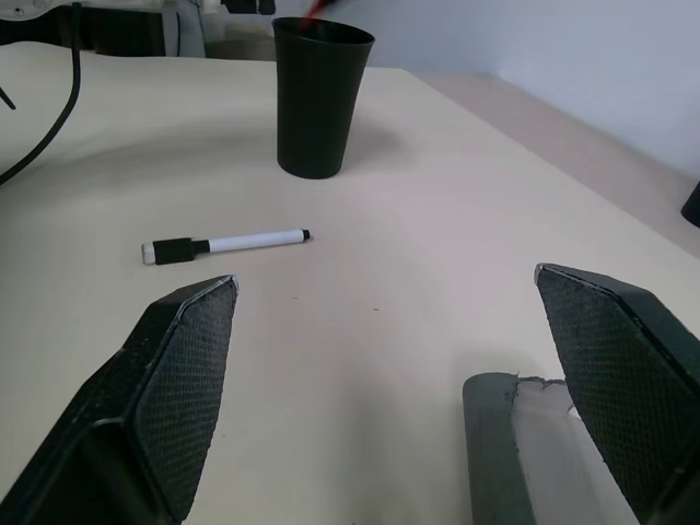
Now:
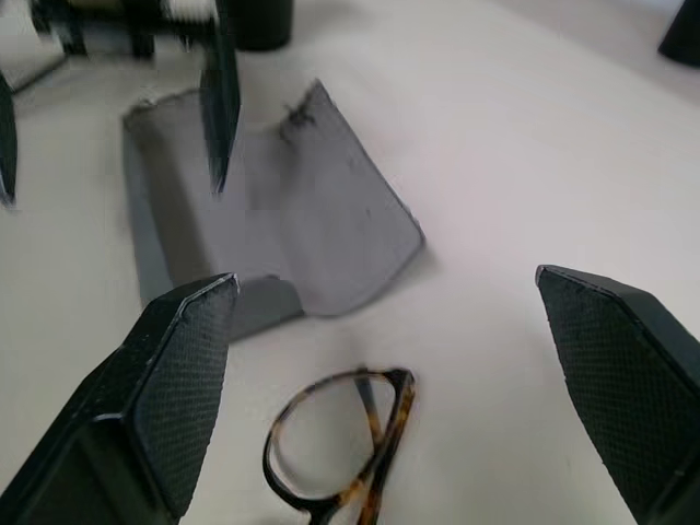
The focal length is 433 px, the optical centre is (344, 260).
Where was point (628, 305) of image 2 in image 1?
on the gripper
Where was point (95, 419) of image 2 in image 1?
on the gripper
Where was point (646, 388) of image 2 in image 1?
on the gripper
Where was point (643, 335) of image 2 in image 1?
on the gripper
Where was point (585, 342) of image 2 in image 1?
on the gripper
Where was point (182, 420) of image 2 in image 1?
on the gripper
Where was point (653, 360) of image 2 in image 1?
on the gripper
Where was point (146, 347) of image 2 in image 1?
on the gripper
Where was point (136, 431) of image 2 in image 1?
on the gripper
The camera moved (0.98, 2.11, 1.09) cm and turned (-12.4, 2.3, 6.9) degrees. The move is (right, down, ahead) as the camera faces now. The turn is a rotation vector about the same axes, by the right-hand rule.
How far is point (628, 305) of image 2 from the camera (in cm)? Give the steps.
In image 1: it moves with the camera, so can't triangulate
Depth ≈ 7.1 cm
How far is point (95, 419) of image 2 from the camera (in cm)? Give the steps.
In image 1: it moves with the camera, so can't triangulate
Depth ≈ 5.5 cm
